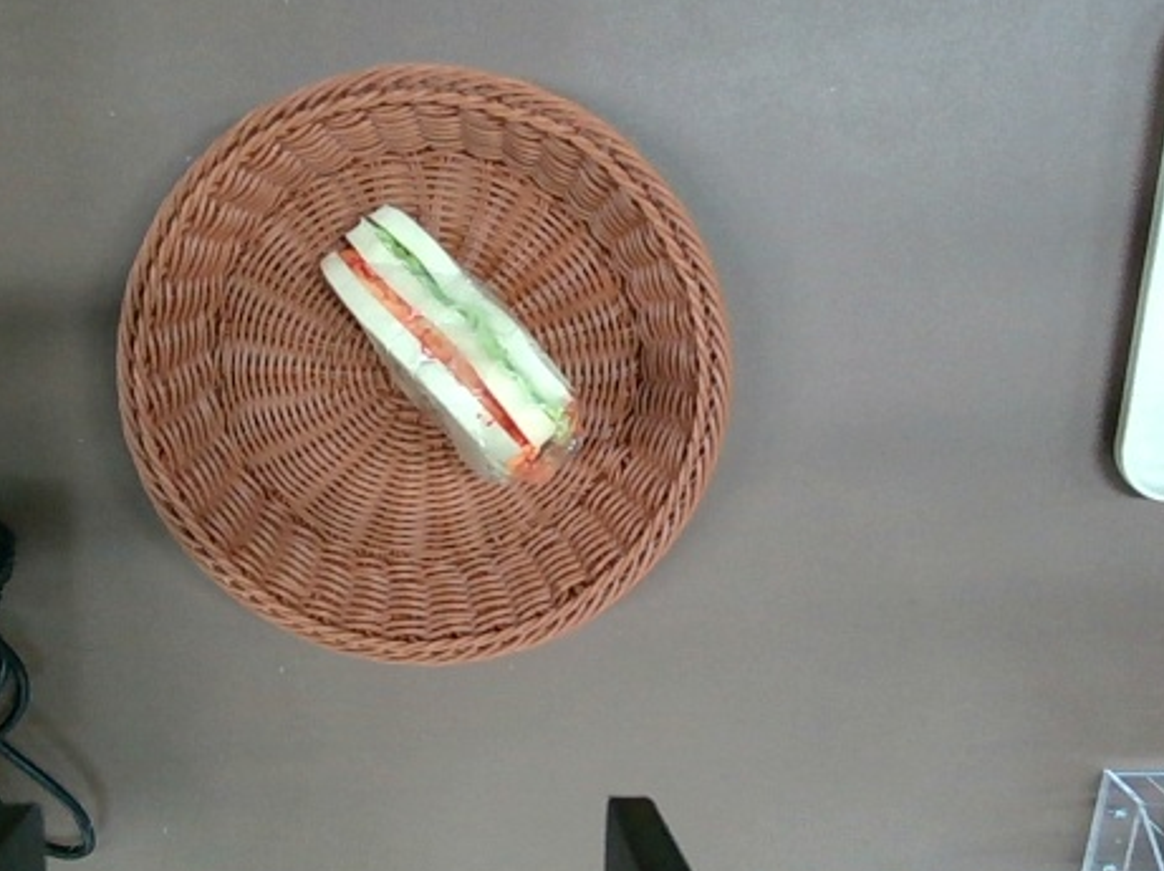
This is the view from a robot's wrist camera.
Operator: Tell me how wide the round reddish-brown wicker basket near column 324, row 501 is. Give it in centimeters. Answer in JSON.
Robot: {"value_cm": 29}
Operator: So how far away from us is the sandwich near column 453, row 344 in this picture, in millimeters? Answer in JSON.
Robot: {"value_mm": 423}
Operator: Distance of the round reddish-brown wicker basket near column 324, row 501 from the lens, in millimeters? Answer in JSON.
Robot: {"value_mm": 530}
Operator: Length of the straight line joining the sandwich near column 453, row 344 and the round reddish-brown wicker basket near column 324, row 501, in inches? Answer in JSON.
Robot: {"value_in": 6}
